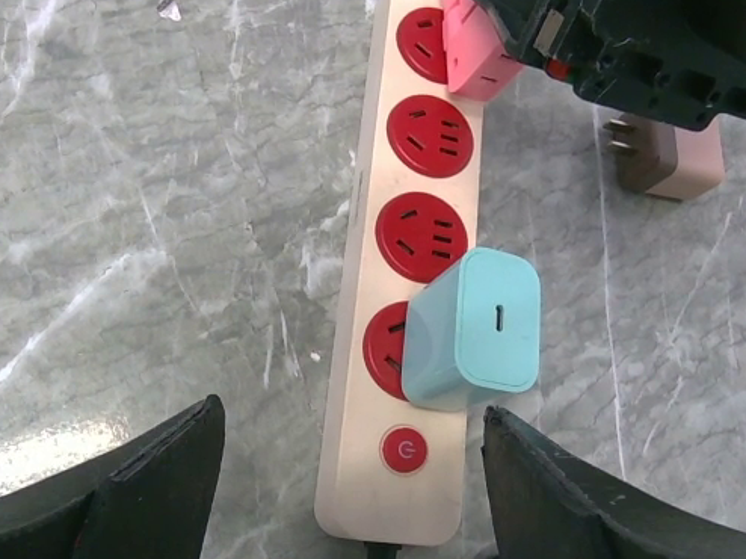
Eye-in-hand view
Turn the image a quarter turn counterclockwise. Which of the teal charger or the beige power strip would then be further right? The beige power strip
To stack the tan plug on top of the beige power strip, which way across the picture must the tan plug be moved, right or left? Left
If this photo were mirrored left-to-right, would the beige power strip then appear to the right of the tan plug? Yes
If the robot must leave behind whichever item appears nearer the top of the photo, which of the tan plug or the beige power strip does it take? The beige power strip
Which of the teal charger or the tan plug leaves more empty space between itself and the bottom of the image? The tan plug
